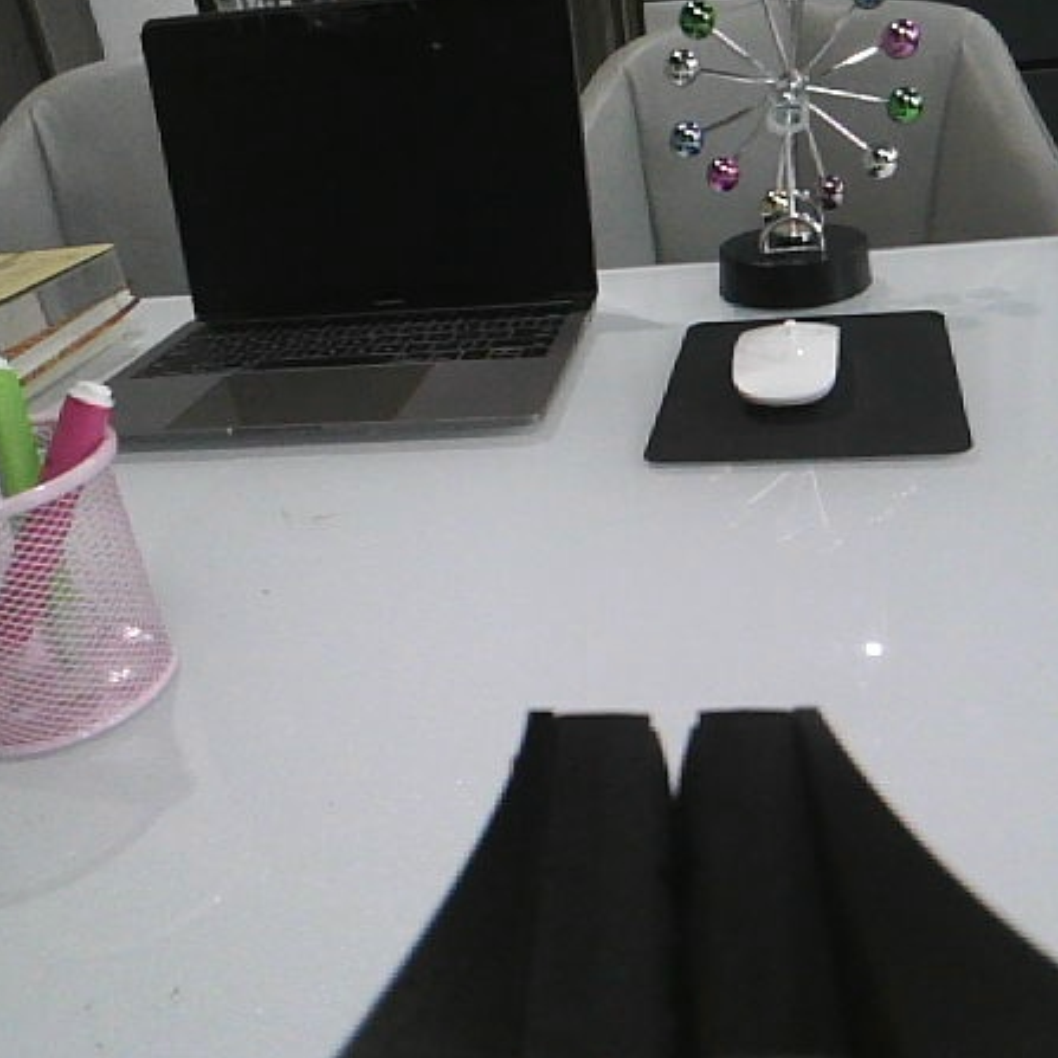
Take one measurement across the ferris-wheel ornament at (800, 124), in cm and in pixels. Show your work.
Real size: about 16.5 cm
Edges: (670, 133), (920, 117)
Size in pixels = sqrt((920 - 670)^2 + (133 - 117)^2) = 251 px
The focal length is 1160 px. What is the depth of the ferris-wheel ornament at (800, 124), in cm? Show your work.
Depth = focal length * real size / size in pixels = 1160 * 16.5 / 251 = 76.3 cm
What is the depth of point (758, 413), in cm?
62.8
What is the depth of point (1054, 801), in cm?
35.5
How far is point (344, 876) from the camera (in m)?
0.36
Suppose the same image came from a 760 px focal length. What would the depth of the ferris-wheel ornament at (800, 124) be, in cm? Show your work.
Depth = focal length * real size / size in pixels = 760 * 16.5 / 251 = 50.0 cm
